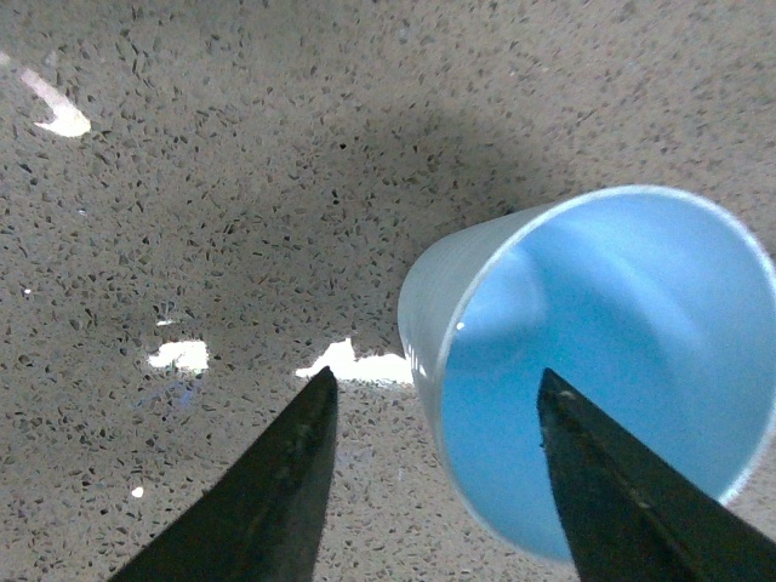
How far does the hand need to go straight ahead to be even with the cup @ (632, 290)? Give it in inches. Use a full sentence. The cup @ (632, 290) lies ahead of the gripper tips, along the gripper axis, by 1.6 inches.
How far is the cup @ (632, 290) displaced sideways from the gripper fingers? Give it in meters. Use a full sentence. The lateral shift required before the jaws line up with the cup @ (632, 290) is 0.059 meters to the right.
